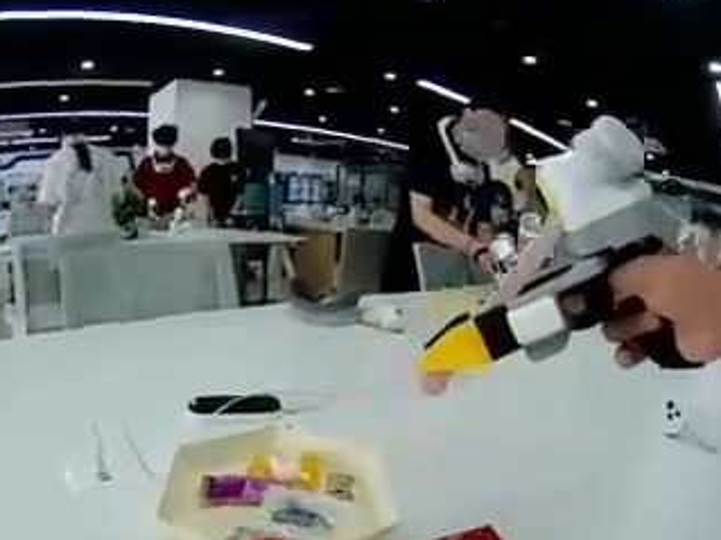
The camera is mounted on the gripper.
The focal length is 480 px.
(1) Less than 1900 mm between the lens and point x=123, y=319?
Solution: yes
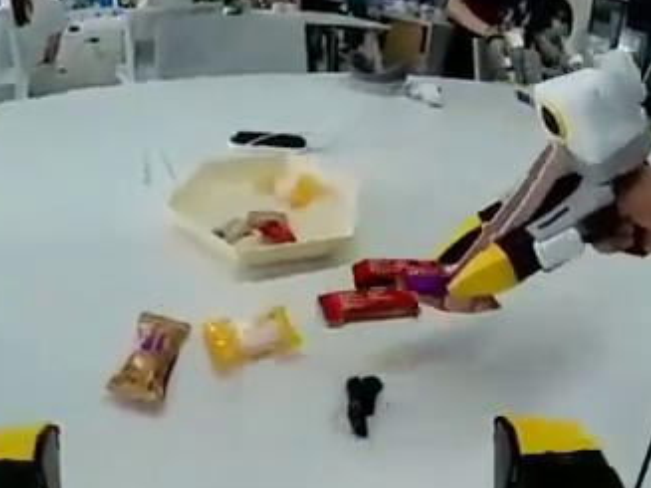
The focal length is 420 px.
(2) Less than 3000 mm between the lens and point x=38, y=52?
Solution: yes
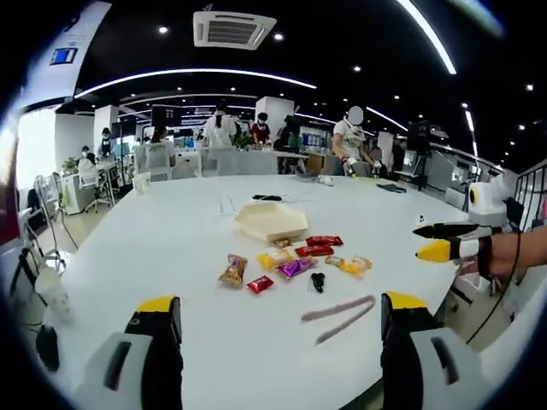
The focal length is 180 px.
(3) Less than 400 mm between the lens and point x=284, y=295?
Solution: yes
